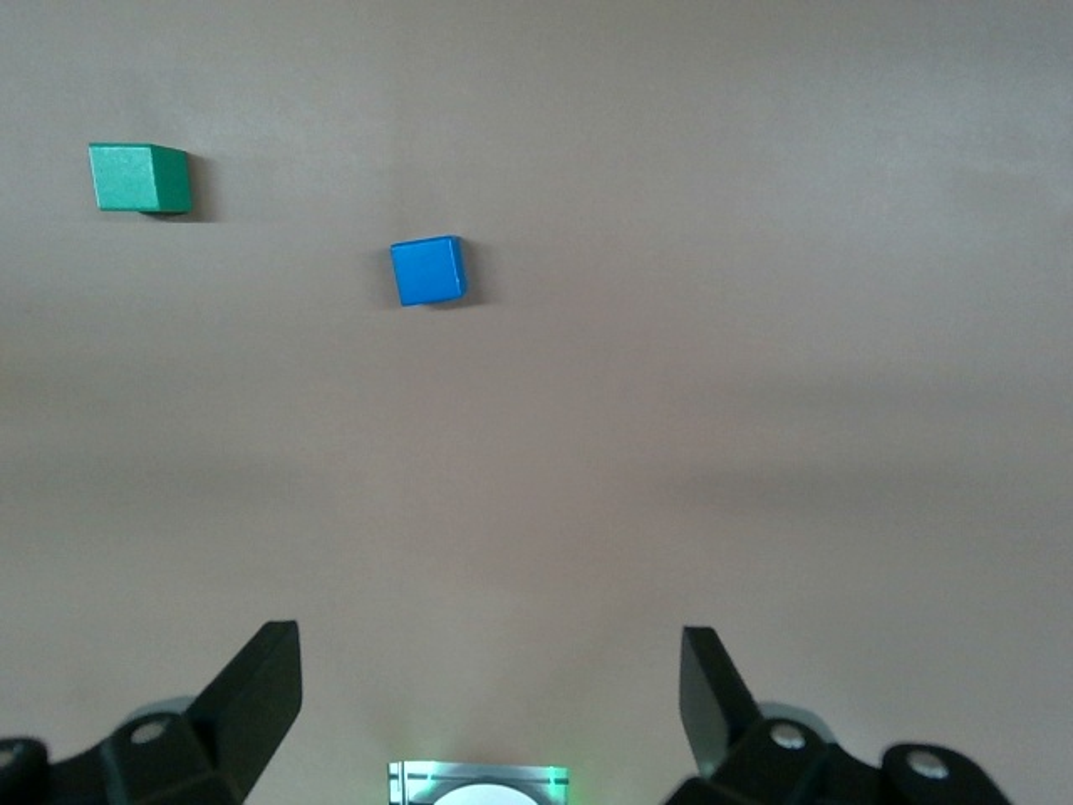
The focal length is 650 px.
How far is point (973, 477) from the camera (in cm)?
61.0
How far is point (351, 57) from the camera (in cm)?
51.9
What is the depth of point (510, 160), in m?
0.538
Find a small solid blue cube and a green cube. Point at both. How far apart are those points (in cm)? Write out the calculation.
Small solid blue cube: at (430, 269), depth ≈ 52.1 cm
Green cube: at (139, 176), depth ≈ 49.4 cm
Difference in the image plane ≈ 22.9 cm
Depth difference = 52.1 - 49.4 = 2.7 cm
Distance = sqrt(difference in the image plane^2 + depth difference^2) = sqrt(22.9^2 + 2.7^2) = 23.1 cm
